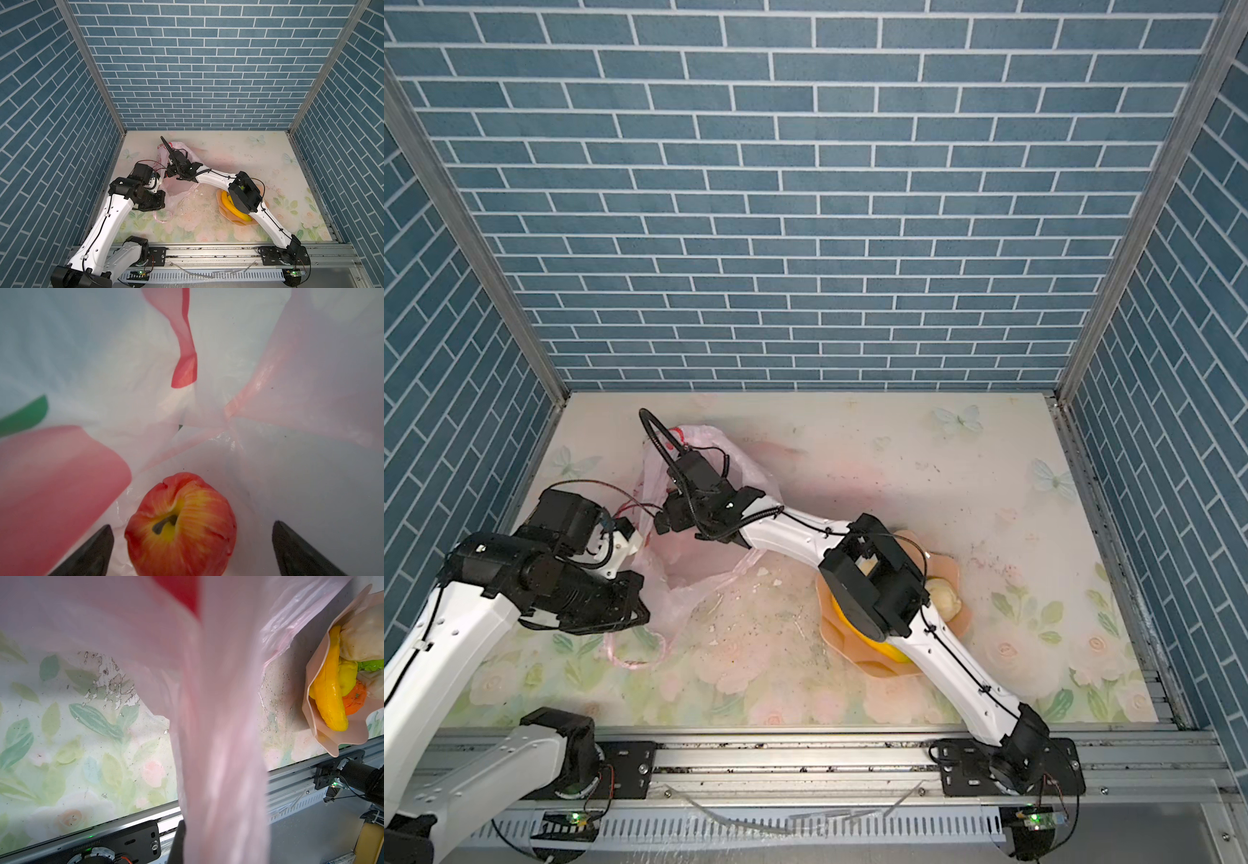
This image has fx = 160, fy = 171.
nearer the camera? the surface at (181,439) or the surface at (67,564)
the surface at (67,564)
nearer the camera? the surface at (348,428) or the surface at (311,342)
the surface at (348,428)
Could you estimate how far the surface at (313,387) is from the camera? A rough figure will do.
164mm
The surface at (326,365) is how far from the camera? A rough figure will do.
170mm
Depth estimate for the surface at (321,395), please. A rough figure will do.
158mm
